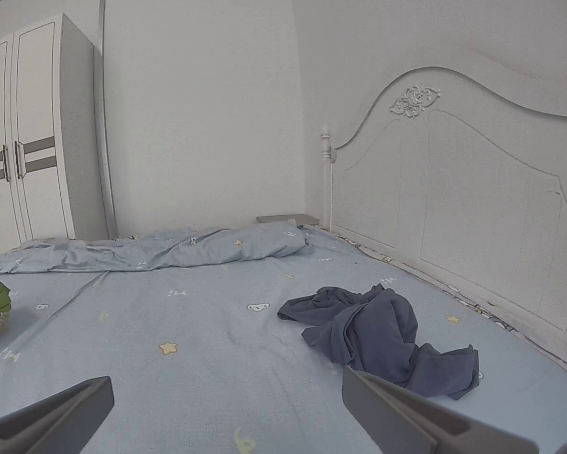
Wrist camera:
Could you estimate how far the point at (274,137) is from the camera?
74.6 in
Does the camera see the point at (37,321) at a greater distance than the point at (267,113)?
No
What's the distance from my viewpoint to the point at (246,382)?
12.7 in
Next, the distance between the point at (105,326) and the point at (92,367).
5.5 in
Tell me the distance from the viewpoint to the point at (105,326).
16.2 in
